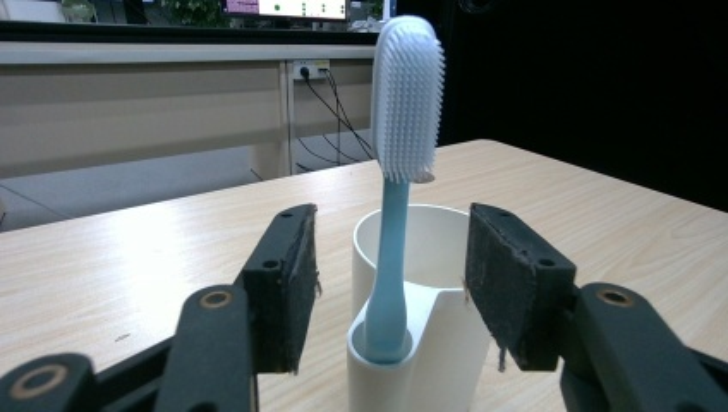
### Looking at this photo, what's the depth of the surface at x=256, y=55? Reply in plain English.
Along the camera's viewing axis, the surface at x=256, y=55 is 141 centimetres out.

### Which is the more distant of the white cup at x=435, y=249 and the light-blue toothbrush at x=390, y=258? Reply in plain English.
Between the white cup at x=435, y=249 and the light-blue toothbrush at x=390, y=258, the more distant from the lens is the white cup.

### How much distance separates the camera from the surface at x=268, y=359? Reply in plain English.
In this image, the depth of the surface at x=268, y=359 is roughly 7 centimetres.

### How far off is the small tube holder at x=404, y=361 from whoever took this picture? Reply in plain English.
The depth at the small tube holder at x=404, y=361 is 11 centimetres.

### the surface at x=272, y=96 further than 90 centimetres from cam
Yes.

### Say how far the small tube holder at x=404, y=361 is from the white cup at x=435, y=249. Reply in plain English.
The distance from the small tube holder at x=404, y=361 to the white cup at x=435, y=249 is 11 centimetres.

